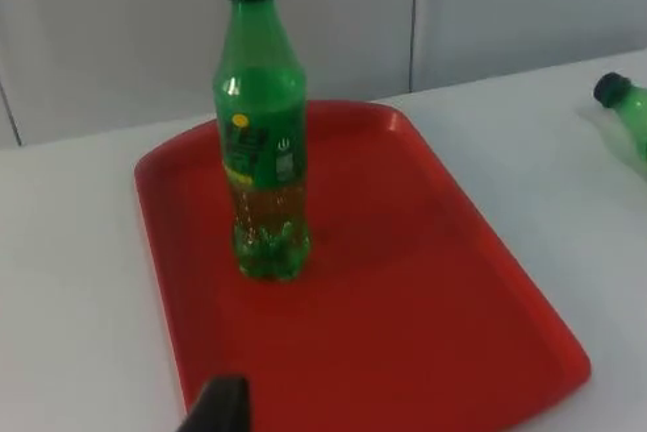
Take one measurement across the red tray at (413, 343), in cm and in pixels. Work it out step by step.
True size ≈ 25.4 cm
Opposite edges: (169, 324), (505, 248)
Size in the image = √((505 - 169)² + (324 - 248)²) = 344 px
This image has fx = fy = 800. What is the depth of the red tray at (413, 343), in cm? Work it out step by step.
Distance from the camera = focal length · true size / size in the image = 800 · 25.4 / 344 = 59.1 cm
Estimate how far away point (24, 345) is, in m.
0.57
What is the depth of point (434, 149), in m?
0.73
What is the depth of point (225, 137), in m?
0.53
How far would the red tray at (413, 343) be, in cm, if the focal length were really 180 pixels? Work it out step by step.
Distance from the camera = focal length · true size / size in the image = 180 · 25.4 / 344 = 13.3 cm
